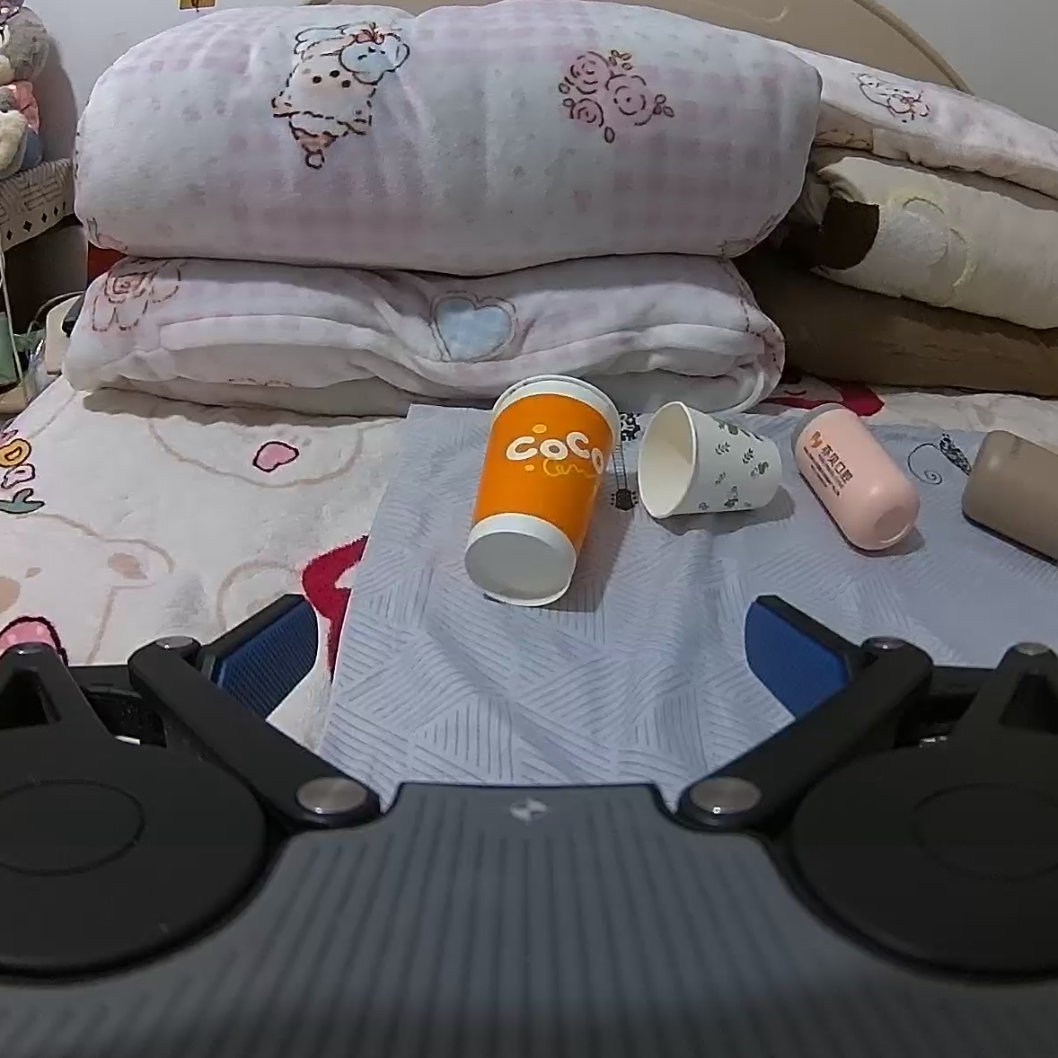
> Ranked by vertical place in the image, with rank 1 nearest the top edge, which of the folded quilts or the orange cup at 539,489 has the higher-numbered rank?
the orange cup
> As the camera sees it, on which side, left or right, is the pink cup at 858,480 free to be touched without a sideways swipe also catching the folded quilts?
right
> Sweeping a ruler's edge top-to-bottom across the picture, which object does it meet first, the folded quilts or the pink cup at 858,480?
the folded quilts
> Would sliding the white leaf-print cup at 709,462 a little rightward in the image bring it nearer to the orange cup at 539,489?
no
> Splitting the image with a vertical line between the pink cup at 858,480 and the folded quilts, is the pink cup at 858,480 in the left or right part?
right
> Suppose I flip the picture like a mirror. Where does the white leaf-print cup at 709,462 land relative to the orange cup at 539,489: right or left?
left
